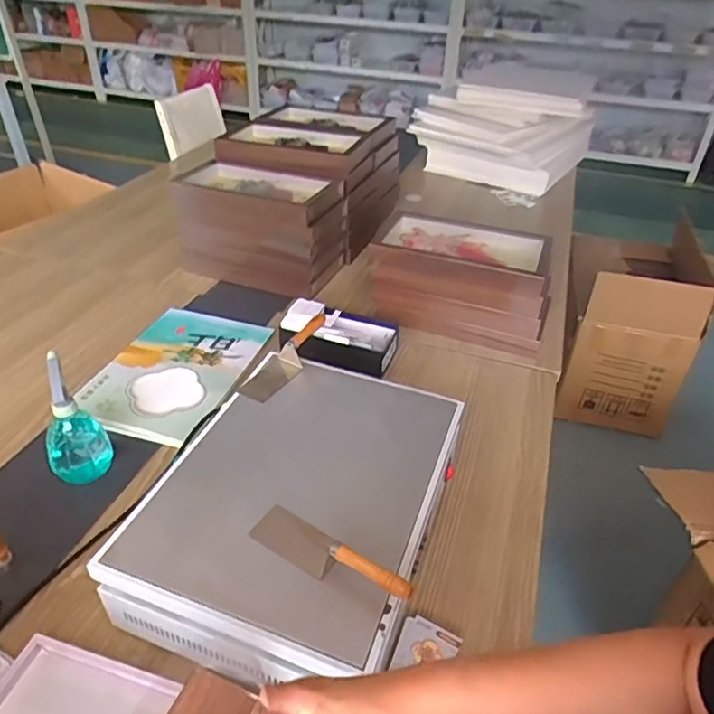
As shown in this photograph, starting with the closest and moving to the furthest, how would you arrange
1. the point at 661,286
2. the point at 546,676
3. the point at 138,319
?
the point at 546,676 → the point at 138,319 → the point at 661,286

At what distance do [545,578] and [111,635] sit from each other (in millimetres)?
1082

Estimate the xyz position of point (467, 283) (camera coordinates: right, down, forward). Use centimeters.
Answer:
(21.6, -14.4, 109.8)

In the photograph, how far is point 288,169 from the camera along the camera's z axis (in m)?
1.305

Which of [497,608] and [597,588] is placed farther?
[597,588]

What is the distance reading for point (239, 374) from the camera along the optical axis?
103.8cm

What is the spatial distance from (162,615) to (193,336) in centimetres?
62.0

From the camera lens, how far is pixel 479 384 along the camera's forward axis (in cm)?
104.9

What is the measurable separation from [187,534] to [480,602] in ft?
1.251

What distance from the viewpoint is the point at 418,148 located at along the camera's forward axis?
1.828m

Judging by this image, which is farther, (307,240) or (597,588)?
(597,588)

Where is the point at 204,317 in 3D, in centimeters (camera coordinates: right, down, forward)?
(-31.7, -8.2, 117.4)

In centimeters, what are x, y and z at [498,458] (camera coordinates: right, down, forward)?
(23.1, 16.6, 92.1)

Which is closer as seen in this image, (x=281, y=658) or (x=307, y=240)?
(x=281, y=658)

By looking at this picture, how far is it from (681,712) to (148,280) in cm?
126.0

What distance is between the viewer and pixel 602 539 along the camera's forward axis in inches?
54.04

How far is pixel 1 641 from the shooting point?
0.650 meters

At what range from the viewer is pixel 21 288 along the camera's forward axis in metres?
1.302

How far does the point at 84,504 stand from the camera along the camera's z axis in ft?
2.794

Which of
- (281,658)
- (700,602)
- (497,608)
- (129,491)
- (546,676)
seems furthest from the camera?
(700,602)

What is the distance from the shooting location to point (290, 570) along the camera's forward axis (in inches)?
23.68

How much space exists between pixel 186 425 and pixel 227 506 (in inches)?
12.20

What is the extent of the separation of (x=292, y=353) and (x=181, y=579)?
37.3cm
